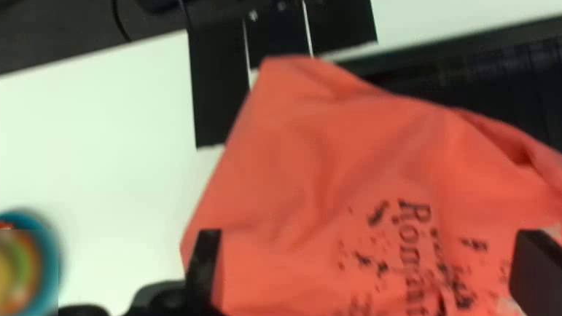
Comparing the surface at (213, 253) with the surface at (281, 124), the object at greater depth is the surface at (281, 124).
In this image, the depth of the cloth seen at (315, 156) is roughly 37.2cm.
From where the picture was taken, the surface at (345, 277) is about 35.1cm away.
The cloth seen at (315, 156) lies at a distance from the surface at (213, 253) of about 24.0cm.
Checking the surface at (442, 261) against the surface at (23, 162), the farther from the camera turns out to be the surface at (23, 162).
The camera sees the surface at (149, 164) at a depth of 44.4cm.
